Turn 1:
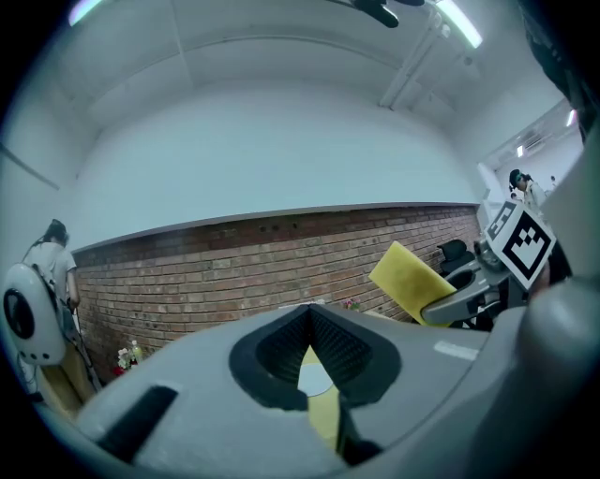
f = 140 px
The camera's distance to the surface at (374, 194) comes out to 84.6 centimetres.
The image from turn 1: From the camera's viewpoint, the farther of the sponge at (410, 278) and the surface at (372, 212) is the surface at (372, 212).
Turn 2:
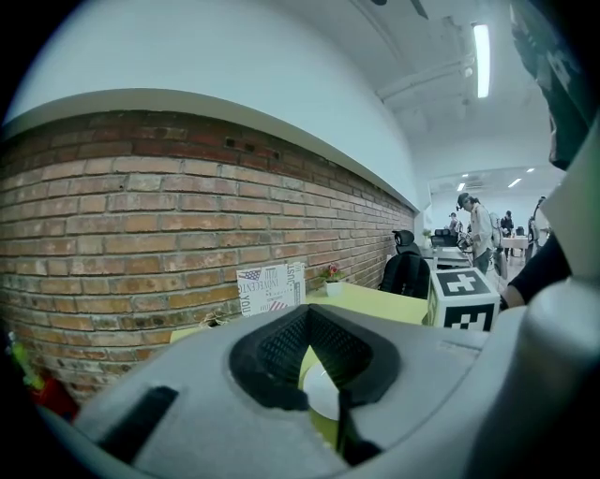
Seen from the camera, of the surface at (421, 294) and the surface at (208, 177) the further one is the surface at (421, 294).
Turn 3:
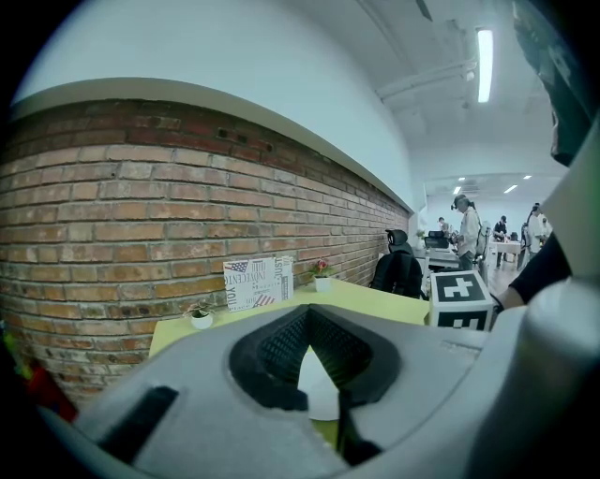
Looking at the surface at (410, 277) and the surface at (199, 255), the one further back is the surface at (410, 277).
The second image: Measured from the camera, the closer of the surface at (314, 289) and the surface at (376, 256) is the surface at (314, 289).
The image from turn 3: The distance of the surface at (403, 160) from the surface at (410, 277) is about 192.3 centimetres.
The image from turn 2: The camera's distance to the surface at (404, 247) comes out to 112.7 centimetres.
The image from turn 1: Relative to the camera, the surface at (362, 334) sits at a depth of 6.4 centimetres.
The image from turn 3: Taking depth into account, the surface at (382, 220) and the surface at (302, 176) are 111.6 centimetres apart.
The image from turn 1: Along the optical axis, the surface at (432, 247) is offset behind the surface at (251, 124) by 21.5 centimetres.
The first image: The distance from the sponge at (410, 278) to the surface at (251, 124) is 120.5 centimetres.
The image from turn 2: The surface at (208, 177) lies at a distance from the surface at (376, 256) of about 125.5 centimetres.
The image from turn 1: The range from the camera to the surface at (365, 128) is 101.1 centimetres.
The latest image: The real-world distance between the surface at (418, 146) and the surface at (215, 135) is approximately 345.3 centimetres.
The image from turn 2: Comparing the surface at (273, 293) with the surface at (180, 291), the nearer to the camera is the surface at (180, 291).
